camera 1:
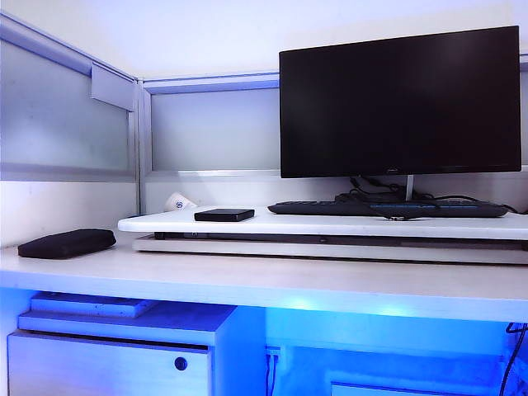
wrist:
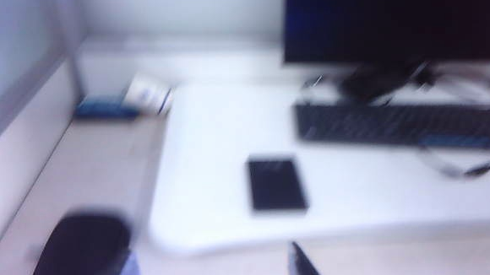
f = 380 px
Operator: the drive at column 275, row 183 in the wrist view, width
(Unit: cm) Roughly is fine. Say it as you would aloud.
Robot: Eight centimetres.
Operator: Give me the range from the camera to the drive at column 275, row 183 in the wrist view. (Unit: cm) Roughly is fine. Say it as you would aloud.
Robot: Fifty-eight centimetres.
